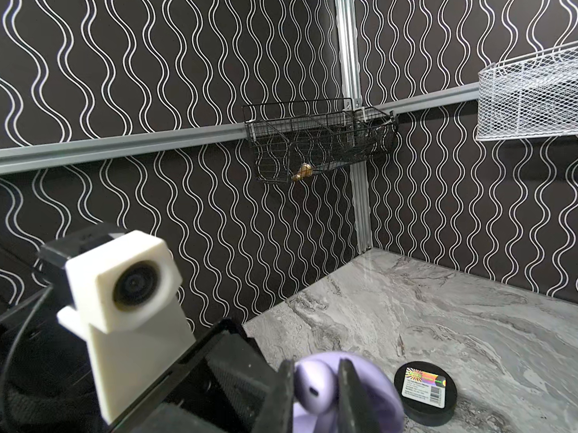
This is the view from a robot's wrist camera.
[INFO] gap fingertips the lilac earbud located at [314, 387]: 1.6cm
